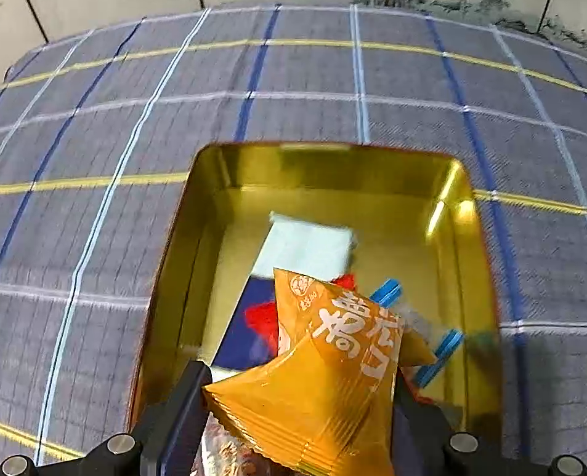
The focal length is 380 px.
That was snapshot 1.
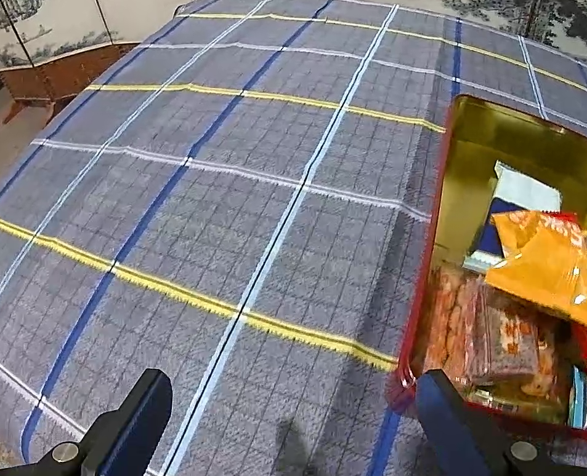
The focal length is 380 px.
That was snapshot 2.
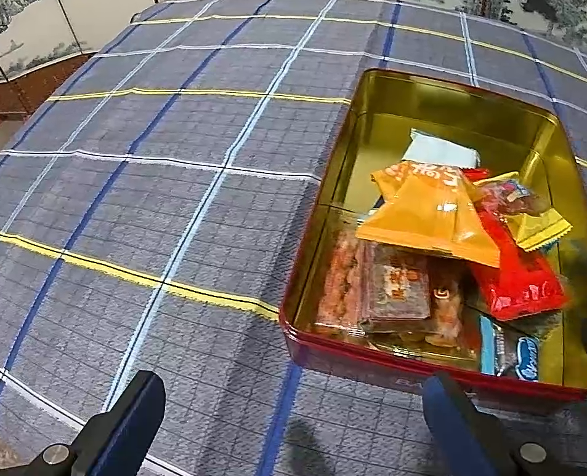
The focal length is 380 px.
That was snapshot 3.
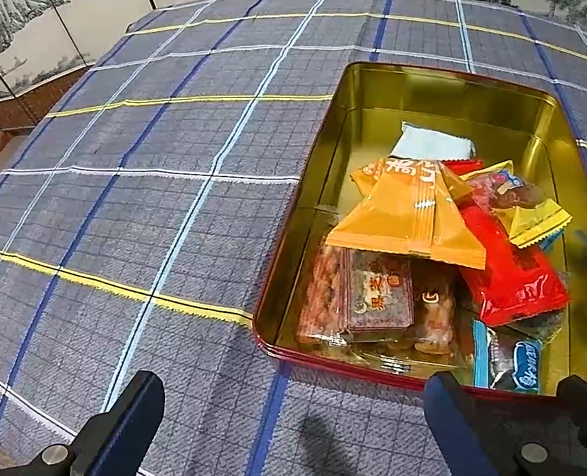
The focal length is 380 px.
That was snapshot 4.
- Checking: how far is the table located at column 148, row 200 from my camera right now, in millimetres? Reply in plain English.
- Around 295 millimetres.
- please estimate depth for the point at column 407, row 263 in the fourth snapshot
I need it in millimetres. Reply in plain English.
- Estimated at 178 millimetres.
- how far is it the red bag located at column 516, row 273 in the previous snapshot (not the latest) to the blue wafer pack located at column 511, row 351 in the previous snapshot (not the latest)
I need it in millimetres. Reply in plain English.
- About 41 millimetres.
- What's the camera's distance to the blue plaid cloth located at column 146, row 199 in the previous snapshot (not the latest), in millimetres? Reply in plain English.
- I'd say 291 millimetres.
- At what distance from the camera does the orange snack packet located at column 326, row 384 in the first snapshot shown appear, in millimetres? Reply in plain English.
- Looks like 92 millimetres.
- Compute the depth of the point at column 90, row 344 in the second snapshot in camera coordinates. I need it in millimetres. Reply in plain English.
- Estimated at 214 millimetres.
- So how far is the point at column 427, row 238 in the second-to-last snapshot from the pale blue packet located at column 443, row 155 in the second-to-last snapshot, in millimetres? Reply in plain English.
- It comes to 129 millimetres.
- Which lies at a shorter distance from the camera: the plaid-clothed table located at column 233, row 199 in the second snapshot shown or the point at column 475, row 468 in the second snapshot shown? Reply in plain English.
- The point at column 475, row 468 in the second snapshot shown is closest.
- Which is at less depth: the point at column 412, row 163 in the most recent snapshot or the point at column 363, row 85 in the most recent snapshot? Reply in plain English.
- It's the point at column 412, row 163 in the most recent snapshot.
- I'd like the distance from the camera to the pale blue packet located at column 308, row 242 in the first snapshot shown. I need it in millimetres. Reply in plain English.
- Roughly 230 millimetres from the viewpoint.
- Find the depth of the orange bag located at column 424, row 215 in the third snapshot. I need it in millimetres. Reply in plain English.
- About 167 millimetres from the camera.
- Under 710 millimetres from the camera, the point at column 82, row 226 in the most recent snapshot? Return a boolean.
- True
